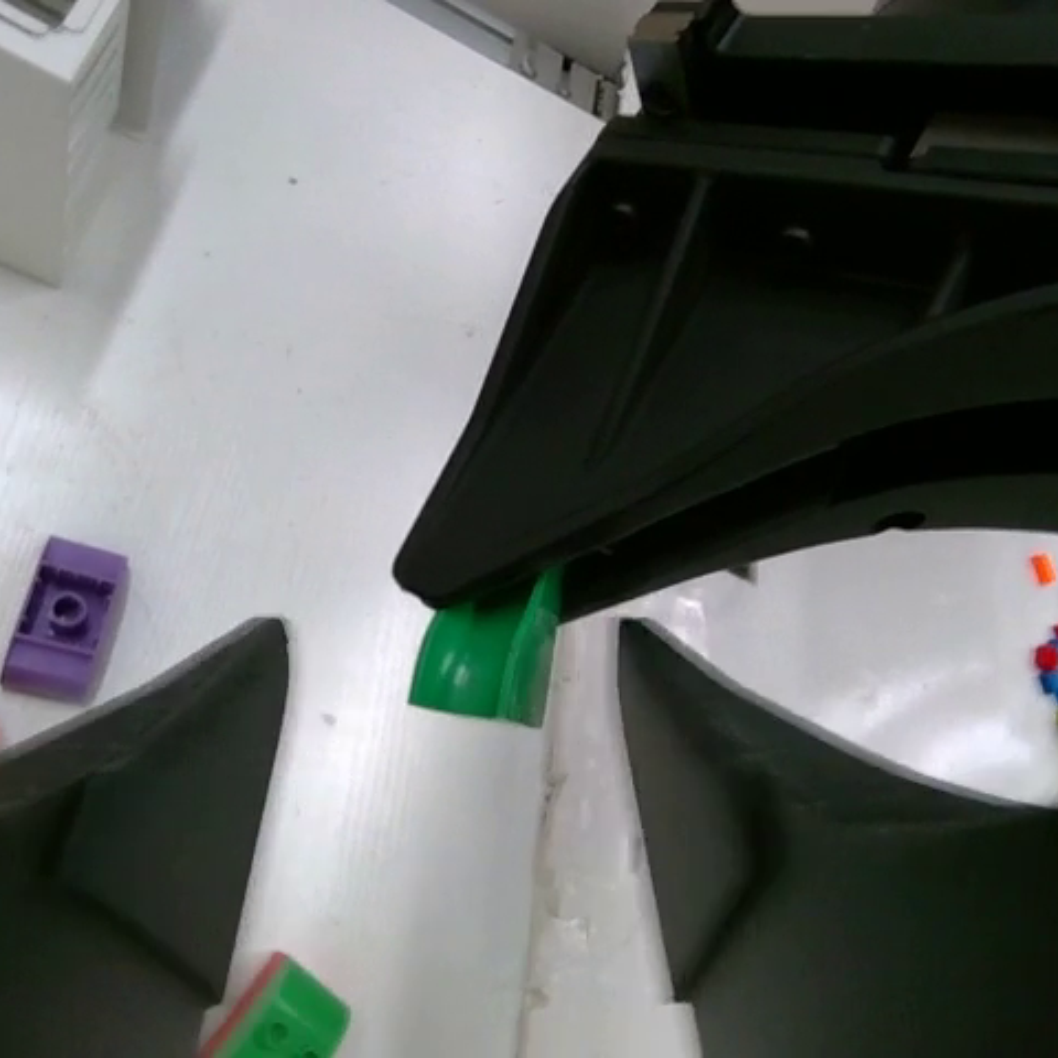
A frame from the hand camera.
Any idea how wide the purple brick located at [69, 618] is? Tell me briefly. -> Around 3.5 cm across.
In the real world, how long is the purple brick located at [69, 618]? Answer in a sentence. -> It's 6.0 cm long.
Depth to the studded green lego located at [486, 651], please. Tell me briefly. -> Around 13.1 cm.
